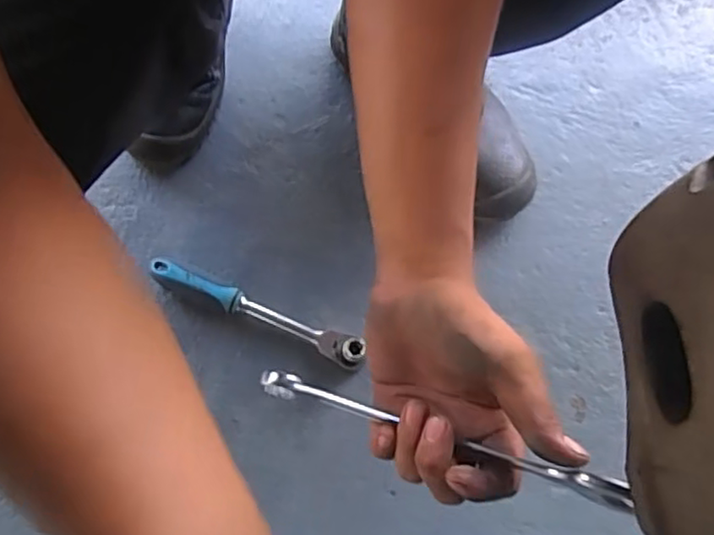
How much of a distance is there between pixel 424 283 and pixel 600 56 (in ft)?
1.824

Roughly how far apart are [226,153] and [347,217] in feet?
0.517

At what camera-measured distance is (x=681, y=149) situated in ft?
2.423

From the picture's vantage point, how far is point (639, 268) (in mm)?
210

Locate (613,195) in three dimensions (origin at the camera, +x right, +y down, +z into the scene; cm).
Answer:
(27.2, -7.8, 71.4)

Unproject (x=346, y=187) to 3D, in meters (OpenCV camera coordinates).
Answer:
(-0.013, -0.089, 0.720)

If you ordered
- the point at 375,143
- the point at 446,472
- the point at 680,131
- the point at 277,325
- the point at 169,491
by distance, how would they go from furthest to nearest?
the point at 680,131, the point at 277,325, the point at 375,143, the point at 446,472, the point at 169,491

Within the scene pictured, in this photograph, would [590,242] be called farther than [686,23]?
No

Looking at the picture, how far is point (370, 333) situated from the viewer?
0.395 m

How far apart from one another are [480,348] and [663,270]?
0.161 meters

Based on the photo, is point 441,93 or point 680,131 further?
point 680,131

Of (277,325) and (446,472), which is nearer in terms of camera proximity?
(446,472)

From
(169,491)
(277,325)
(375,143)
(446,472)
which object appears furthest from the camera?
(277,325)

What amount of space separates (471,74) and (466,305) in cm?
12.9

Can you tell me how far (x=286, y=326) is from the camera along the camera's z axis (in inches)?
26.26

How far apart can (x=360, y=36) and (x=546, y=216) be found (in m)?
0.408

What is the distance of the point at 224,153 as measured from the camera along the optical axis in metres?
0.729

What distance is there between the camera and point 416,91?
0.365 metres

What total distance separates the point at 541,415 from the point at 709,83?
1.984 feet

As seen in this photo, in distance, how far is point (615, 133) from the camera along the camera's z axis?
2.474 feet

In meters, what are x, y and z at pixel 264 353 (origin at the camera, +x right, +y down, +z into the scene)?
(-0.094, 0.087, 0.660)

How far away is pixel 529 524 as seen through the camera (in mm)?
652

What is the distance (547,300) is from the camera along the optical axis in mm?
720
